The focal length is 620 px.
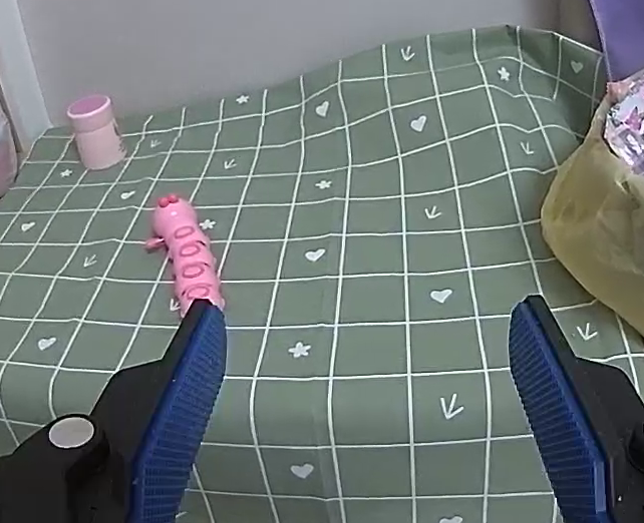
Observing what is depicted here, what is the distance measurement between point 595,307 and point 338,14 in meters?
0.400

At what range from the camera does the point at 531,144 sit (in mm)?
510

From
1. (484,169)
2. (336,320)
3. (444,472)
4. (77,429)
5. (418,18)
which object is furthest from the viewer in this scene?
(418,18)

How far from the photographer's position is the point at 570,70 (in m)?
0.548

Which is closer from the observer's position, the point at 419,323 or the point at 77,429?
the point at 77,429

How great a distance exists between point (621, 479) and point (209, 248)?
437 mm

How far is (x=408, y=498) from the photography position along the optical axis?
1.280 feet

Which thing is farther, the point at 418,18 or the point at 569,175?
the point at 418,18

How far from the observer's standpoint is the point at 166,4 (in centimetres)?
61.7

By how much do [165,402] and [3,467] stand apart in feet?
0.092

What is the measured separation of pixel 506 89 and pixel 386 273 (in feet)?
0.746

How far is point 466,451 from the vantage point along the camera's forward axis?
0.366m

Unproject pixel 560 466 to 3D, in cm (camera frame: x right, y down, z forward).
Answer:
(3.7, 3.4, 9.1)

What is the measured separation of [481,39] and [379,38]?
110mm

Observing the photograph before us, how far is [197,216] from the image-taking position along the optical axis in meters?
0.542

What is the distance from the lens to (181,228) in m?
0.485

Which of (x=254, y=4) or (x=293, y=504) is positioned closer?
(x=293, y=504)

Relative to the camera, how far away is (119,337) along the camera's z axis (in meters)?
0.435

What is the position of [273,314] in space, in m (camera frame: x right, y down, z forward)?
(-0.034, 0.038, 0.440)

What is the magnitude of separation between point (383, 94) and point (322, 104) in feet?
0.216

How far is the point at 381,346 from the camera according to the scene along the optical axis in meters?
0.400

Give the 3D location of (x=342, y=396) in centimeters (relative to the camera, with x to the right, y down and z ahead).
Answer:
(1.2, 8.3, 37.3)

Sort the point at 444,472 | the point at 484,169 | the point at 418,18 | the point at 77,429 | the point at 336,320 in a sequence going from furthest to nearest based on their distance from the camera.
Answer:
the point at 418,18 > the point at 484,169 > the point at 336,320 > the point at 444,472 > the point at 77,429
